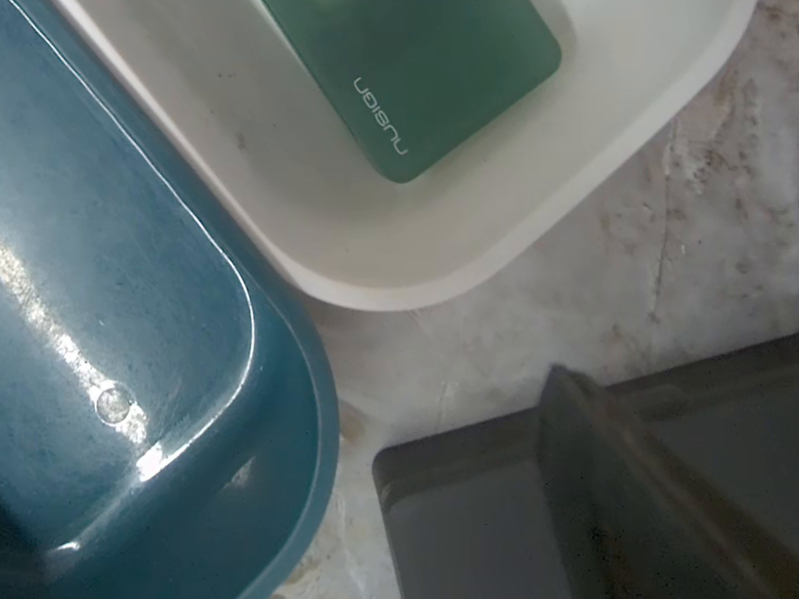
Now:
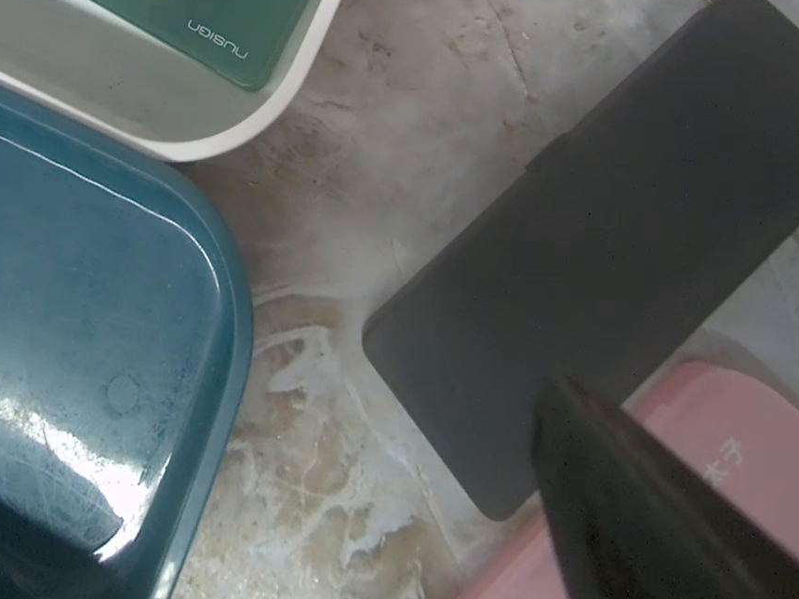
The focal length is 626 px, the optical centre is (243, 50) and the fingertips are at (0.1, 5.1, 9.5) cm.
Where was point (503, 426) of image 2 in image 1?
out of view
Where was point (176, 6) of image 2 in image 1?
[345, 44]
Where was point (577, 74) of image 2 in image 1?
[711, 315]
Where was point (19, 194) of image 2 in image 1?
[73, 147]
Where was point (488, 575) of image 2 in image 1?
out of view
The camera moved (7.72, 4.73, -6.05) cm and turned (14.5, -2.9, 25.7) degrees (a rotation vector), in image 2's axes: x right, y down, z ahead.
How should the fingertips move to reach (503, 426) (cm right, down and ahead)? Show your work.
Match in image 1: out of view, so can't triangulate
Depth by eye ≈ 21.1 cm
Right of the camera ≈ 8.8 cm
Down from the camera ≈ 11.8 cm
From the fingertips = (right, down, depth) - fingertips = (8.8, 11.8, 21.1) - (0.1, 5.1, 9.5) = (8.7, 6.7, 11.6) cm
Between the fingers? no
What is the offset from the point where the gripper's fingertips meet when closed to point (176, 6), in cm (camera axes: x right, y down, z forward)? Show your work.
Match in image 1: (345, 44)
Lens distortion: small
Without the rotation = (345, 44) rotated by (-14.5, 2.9, -25.7) degrees = (402, 148)
Disparity in x = 402 - 176 = 226 px
Pixels from centre = 402 - 243 = 159 px
Depth = (focal length × move right - pixels from centre × move ahead) / disparity = (626 × 7.72 - 159 × (-6.05)) / 226 = (4832.72 - (-961.95)) / 226 = 5794.67 / 226 = 25.6 cm
Right of the camera = (x - centre x) × depth / focal length = (176 - 243) × 25.6 / 626 = -2.7 cm
Down from the camera = (y - centre y) × depth / focal length = (6 - 50) × 25.6 / 626 = -1.8 cm
From the fingertips = (right, down, depth) - fingertips = (-2.7, -1.8, 25.6) - (0.1, 5.1, 9.5) = (-2.8, -6.9, 16.1) cm
Between the fingers? no
